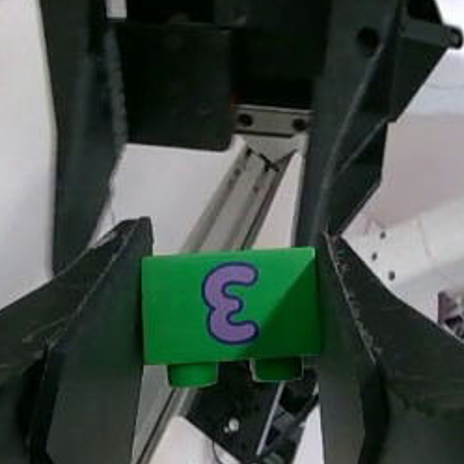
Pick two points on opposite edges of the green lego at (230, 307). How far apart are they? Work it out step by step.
Actual size ~ 1.9 cm
Edge pixels: (227, 254), (234, 360)
Size in pixels = sqrt((234 - 227)**2 + (360 - 254)**2) = 106 px
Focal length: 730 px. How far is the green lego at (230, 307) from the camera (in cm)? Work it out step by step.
Depth = focal length * actual size / size in pixels = 730 * 1.9 / 106 = 13.1 cm
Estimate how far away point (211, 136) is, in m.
0.267
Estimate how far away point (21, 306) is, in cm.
9.9
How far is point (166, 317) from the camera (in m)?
0.131
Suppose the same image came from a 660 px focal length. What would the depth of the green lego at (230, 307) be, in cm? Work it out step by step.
Depth = focal length * actual size / size in pixels = 660 * 1.9 / 106 = 11.8 cm
